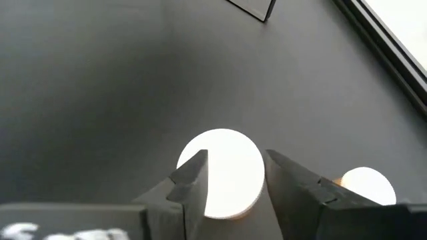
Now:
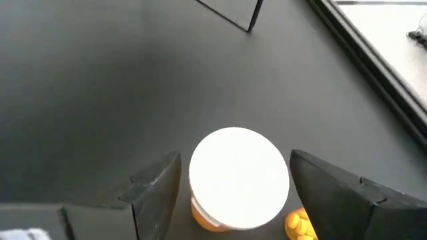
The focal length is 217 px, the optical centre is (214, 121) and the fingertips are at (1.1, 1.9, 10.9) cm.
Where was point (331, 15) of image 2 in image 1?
[349, 1]
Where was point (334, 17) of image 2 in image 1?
[352, 3]
